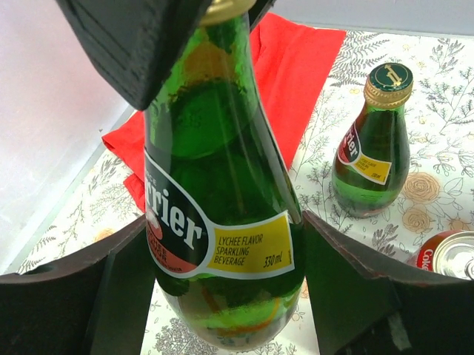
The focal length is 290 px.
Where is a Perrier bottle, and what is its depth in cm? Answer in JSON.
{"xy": [222, 222], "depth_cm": 8.4}
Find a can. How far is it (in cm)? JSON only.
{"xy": [448, 255], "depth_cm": 18.9}
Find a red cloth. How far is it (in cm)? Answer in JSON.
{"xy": [296, 74], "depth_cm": 44.1}
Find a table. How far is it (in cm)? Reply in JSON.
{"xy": [437, 111], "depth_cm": 36.3}
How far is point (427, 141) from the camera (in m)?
0.348
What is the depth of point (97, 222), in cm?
42.7
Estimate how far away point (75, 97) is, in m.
0.454
